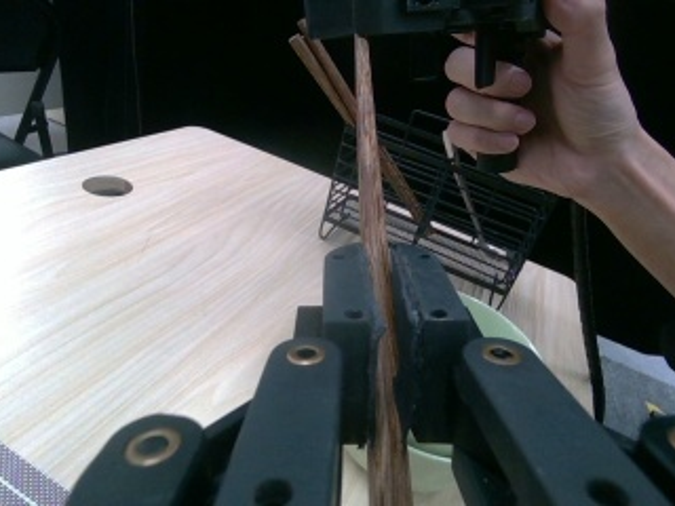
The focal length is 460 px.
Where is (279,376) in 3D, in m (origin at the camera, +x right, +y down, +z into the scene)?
(-0.008, 0.017, 0.065)

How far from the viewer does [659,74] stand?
3.454ft

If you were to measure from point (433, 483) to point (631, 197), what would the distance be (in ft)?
0.68

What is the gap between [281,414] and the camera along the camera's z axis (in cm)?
5.7

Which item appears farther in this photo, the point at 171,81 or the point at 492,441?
the point at 171,81

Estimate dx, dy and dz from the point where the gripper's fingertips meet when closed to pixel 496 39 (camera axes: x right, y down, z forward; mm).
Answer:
(79, -126, 139)

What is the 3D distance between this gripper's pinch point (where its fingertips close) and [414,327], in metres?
0.04

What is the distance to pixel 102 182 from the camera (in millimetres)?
493

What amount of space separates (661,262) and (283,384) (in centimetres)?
32.0

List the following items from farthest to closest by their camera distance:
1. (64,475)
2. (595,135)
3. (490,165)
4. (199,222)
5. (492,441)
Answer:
(199,222) → (490,165) → (595,135) → (64,475) → (492,441)

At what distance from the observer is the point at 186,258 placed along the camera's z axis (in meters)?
0.41

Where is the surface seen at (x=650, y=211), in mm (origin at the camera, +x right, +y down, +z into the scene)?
(191, -25, 279)

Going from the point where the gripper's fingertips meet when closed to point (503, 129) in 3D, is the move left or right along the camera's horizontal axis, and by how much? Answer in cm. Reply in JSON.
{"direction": "right", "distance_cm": 8.9}

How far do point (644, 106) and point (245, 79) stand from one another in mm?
1062

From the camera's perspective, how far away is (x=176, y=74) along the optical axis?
145.5 cm

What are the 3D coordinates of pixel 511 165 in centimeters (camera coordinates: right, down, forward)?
(11.1, -5.6, 29.2)

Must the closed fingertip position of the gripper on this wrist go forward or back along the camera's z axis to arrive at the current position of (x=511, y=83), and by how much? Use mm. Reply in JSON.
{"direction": "forward", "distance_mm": 137}

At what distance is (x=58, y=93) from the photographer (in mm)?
1632

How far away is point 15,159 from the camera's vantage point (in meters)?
0.94

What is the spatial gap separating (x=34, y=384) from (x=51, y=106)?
173.2 centimetres

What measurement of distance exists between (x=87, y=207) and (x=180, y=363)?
0.742 feet

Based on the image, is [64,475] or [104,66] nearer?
[64,475]

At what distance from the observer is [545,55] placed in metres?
0.27

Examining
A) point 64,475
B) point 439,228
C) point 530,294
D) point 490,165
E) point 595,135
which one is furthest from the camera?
point 439,228

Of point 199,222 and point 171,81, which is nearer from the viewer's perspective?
point 199,222

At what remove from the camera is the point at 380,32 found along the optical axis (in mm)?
192

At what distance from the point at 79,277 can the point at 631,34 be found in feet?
4.00
